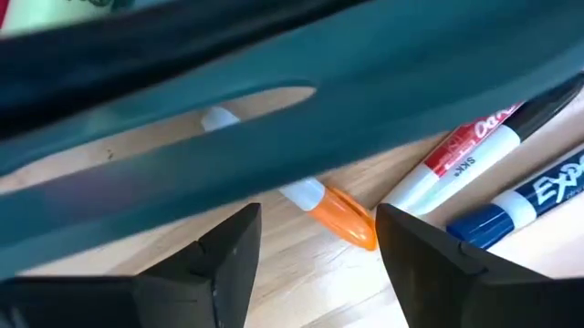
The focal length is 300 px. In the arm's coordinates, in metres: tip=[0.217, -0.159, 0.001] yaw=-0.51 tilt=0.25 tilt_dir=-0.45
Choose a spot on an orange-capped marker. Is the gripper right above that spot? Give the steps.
Orange-capped marker: pixel (342, 214)
Going straight down, the gripper lands at: (317, 212)
Error right in the image ≈ 0.011 m
Error up in the image ≈ -0.003 m
Image right, in the arm's axes = (cos(yaw), sin(yaw)) = (cos(-0.51), sin(-0.51)) = (0.873, -0.488)
Image up, in the arm's axes = (-sin(yaw), cos(yaw)) = (0.488, 0.873)
Move = error right * image right + error up * image up = 0.011 * (0.873, -0.488) + (-0.003) * (0.488, 0.873) = (0.008, -0.008) m
New position = tip + move = (0.217, -0.159) + (0.008, -0.008) = (0.225, -0.167) m
Length of the move = sqrt(0.008^2 + (-0.008)^2) = 0.011 m
Lined up (within 0.02 m)? 0.011 < 0.02, so yes
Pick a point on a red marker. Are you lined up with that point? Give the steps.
Red marker: pixel (448, 153)
Going straight down, the gripper lands at: (317, 212)
Error right in the image ≈ 0.054 m
Error up in the image ≈ 0.020 m
Image right, in the arm's axes = (cos(yaw), sin(yaw)) = (cos(-0.51), sin(-0.51)) = (0.873, -0.488)
Image up, in the arm's axes = (-sin(yaw), cos(yaw)) = (0.488, 0.873)
Move = error right * image right + error up * image up = 0.054 * (0.873, -0.488) + 0.020 * (0.488, 0.873) = (0.057, -0.009) m
New position = tip + move = (0.217, -0.159) + (0.057, -0.009) = (0.274, -0.168) m
Length of the move = sqrt(0.057^2 + (-0.009)^2) = 0.058 m
Lined up (within 0.02 m)? 0.058 >= 0.02, so no
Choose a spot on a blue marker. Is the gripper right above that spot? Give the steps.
Blue marker: pixel (520, 205)
Going straight down, the gripper lands at: (317, 212)
Error right in the image ≈ 0.093 m
Error up in the image ≈ -0.005 m (measured in the arm's xy plane; from this camera angle, the point appears above the landing spot)
Image right, in the arm's axes = (cos(yaw), sin(yaw)) = (cos(-0.51), sin(-0.51)) = (0.873, -0.488)
Image up, in the arm's axes = (-sin(yaw), cos(yaw)) = (0.488, 0.873)
Move = error right * image right + error up * image up = 0.093 * (0.873, -0.488) + (-0.005) * (0.488, 0.873) = (0.079, -0.050) m
New position = tip + move = (0.217, -0.159) + (0.079, -0.050) = (0.296, -0.209) m
Length of the move = sqrt(0.079^2 + (-0.050)^2) = 0.093 m
Lined up (within 0.02 m)? 0.093 >= 0.02, so no
